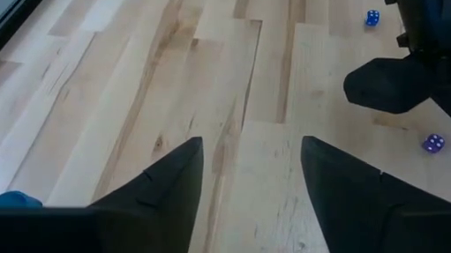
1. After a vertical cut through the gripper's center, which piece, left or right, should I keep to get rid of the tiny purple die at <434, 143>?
left
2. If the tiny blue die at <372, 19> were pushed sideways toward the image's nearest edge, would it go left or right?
right
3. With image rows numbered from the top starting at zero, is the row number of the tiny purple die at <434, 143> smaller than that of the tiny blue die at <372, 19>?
no
